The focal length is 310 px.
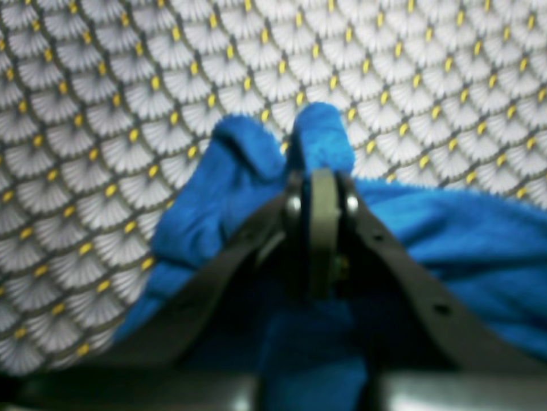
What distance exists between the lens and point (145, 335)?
59mm

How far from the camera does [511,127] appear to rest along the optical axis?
206 millimetres

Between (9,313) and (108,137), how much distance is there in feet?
0.41

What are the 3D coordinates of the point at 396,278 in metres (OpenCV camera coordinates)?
(0.029, 0.017, 0.068)

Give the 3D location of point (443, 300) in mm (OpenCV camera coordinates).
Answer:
(36, 20, 61)

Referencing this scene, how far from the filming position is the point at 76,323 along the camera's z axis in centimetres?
20.9

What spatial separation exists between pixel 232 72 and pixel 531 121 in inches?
8.77

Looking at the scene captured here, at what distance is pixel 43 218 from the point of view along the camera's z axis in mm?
219

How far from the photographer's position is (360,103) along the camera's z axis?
0.22m

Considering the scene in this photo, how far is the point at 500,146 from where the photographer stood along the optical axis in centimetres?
20.5

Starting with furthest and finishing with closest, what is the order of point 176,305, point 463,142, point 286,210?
point 463,142 > point 286,210 > point 176,305

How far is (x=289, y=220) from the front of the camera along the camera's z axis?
0.10 m

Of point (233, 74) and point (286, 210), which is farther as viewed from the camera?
point (233, 74)

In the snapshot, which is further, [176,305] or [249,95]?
[249,95]

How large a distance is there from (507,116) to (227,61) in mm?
209

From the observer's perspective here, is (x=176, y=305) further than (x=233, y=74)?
No

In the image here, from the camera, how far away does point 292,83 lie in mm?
223

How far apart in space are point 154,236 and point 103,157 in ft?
0.21

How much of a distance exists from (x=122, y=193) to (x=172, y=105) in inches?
2.69

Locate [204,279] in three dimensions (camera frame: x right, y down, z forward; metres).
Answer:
(-0.015, 0.017, 0.072)

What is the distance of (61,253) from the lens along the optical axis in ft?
0.71

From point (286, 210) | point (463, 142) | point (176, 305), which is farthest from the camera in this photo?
point (463, 142)

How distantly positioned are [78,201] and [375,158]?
0.20 m
